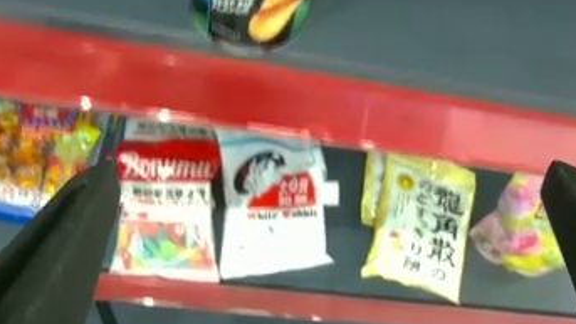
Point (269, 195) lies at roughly 0.671 m from the camera.
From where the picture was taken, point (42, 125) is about 0.667 m away.
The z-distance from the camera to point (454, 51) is 0.328 m.
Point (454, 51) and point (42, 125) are 0.517 m apart.
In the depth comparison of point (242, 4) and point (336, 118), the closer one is point (242, 4).
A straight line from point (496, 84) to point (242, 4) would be 0.154 m long.
